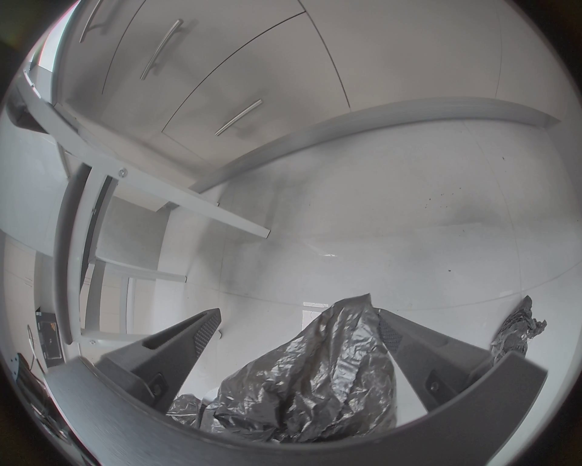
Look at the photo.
| the point at (302,323) distance from viewpoint | 0.32m. |
| the point at (382,147) z distance from camera | 0.33m. |
| the point at (271,346) camera distance | 0.34m. |
| more distant: the point at (343,272) or the point at (257,211) | The point at (257,211). |
| direct distance the point at (343,272)–the point at (349,192) | 0.18m. |
| distance from camera to the point at (349,192) | 0.35m. |
| the point at (329,171) depth | 0.39m. |
| straight-line distance the point at (382,147) to the point at (271,346) | 0.57m. |
